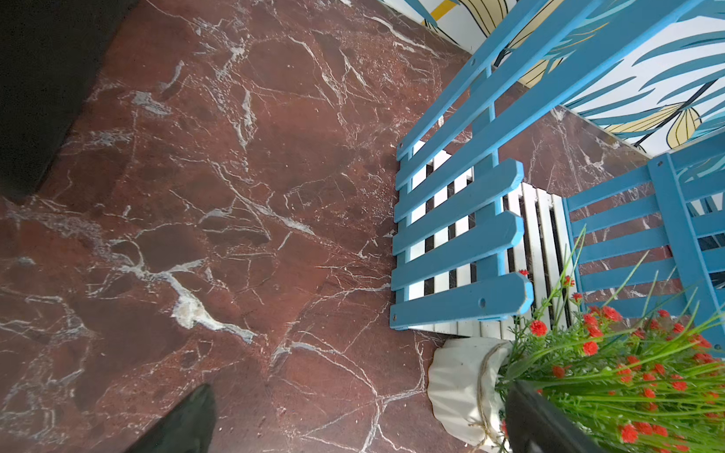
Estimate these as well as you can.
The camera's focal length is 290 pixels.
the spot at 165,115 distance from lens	27 centimeters
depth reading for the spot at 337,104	36 centimeters
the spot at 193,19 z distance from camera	31 centimeters
